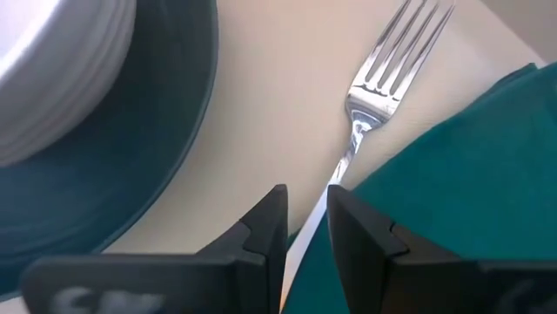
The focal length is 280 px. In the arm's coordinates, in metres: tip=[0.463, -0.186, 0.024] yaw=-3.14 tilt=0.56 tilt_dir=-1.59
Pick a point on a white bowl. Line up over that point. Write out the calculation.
White bowl: at (57, 82)
Where the gripper would land: (298, 204)
Offset right in the image ≈ -0.070 m
Offset up in the image ≈ 0.030 m
Image right, in the arm's axes = (cos(yaw), sin(yaw)) = (cos(-3.14), sin(-3.14)) = (-1.000, -0.002)
Image up, in the arm's axes = (-sin(yaw), cos(yaw)) = (0.002, -1.000)
Move = offset right × image right + offset up × image up = -0.070 × (-1.000, -0.002) + 0.030 × (0.002, -1.000) = (0.070, -0.030) m
Target = tip + move = (0.463, -0.186) + (0.070, -0.030) = (0.533, -0.216) m
Distance to move = √(0.070² + (-0.030)²) = 0.076 m
Lined up before moving (within 0.02 m)? 0.076 ≥ 0.02, so no
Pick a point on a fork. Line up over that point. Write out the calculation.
Fork: at (374, 99)
Where the gripper would land: (298, 204)
Offset right in the image ≈ 0.039 m
Offset up in the image ≈ 0.052 m
Image right, in the arm's axes = (cos(yaw), sin(yaw)) = (cos(-3.14), sin(-3.14)) = (-1.000, -0.002)
Image up, in the arm's axes = (-sin(yaw), cos(yaw)) = (0.002, -1.000)
Move = offset right × image right + offset up × image up = 0.039 × (-1.000, -0.002) + 0.052 × (0.002, -1.000) = (-0.039, -0.052) m
Target = tip + move = (0.463, -0.186) + (-0.039, -0.052) = (0.424, -0.238) m
Distance to move = √((-0.039)² + (-0.052)²) = 0.065 m
Lined up before moving (within 0.02 m)? 0.065 ≥ 0.02, so no
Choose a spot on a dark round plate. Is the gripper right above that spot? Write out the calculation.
Dark round plate: at (78, 192)
Where the gripper would land: (298, 204)
Offset right in the image ≈ -0.090 m
Offset up in the image ≈ 0.003 m
Image right, in the arm's axes = (cos(yaw), sin(yaw)) = (cos(-3.14), sin(-3.14)) = (-1.000, -0.002)
Image up, in the arm's axes = (-sin(yaw), cos(yaw)) = (0.002, -1.000)
Move = offset right × image right + offset up × image up = -0.090 × (-1.000, -0.002) + 0.003 × (0.002, -1.000) = (0.090, -0.003) m
Target = tip + move = (0.463, -0.186) + (0.090, -0.003) = (0.553, -0.189) m
Distance to move = √(0.090² + (-0.003)²) = 0.090 m
Lined up (within 0.02 m)? 0.090 ≥ 0.02, so no
